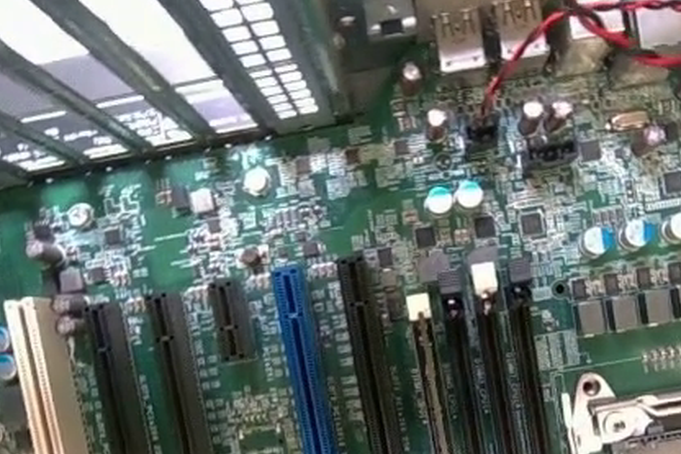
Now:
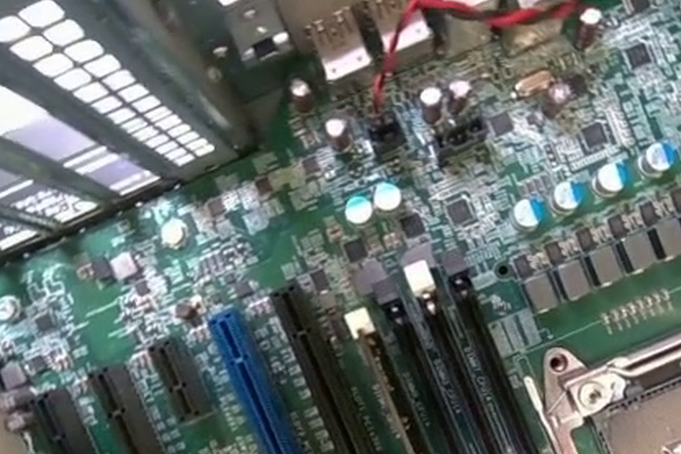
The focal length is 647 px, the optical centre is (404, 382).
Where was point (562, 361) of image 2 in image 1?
[595, 386]
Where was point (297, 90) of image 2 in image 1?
[408, 74]
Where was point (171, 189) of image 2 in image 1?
[262, 138]
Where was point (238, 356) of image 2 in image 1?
[293, 311]
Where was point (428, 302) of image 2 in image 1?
[485, 302]
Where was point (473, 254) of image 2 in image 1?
[535, 267]
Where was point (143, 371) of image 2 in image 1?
[196, 305]
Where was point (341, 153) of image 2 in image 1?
[433, 142]
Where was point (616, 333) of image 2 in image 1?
[651, 372]
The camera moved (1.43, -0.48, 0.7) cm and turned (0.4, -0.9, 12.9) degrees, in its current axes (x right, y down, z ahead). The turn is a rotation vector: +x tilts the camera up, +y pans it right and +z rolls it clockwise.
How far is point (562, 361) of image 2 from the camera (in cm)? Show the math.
In image 1: (595, 386)
Lens distortion: small
Without the rotation = (595, 386) rotated by (-0.4, 0.9, -12.9) degrees = (603, 346)
Parallax in x = 603 - 562 = 41 px
Pixels from centre = 603 - 404 = 199 px
Depth = (focal length * move right - pixels from centre * move ahead) / parallax = (647 * 1.43 - 199 * 0.7) / 41 = (925.21 - 139.3) / 41 = 785.91 / 41 = 19.2 cm
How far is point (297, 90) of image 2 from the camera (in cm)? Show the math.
In image 1: (408, 74)
Lens distortion: small
Without the rotation = (408, 74) rotated by (-0.4, 0.9, -12.9) degrees = (350, 85)
Parallax in x = 350 - 297 = 53 px
Pixels from centre = 350 - 404 = -54 px
Depth = (focal length * move right - pixels from centre * move ahead) / parallax = (647 * 1.43 - (-54) * 0.7) / 53 = (925.21 - (-37.8)) / 53 = 963.01 / 53 = 18.2 cm
